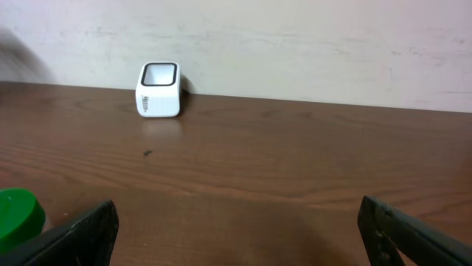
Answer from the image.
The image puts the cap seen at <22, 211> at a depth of 194 millimetres.
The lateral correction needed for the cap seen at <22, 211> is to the left.
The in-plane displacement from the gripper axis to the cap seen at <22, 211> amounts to 173 millimetres left and 68 millimetres down.
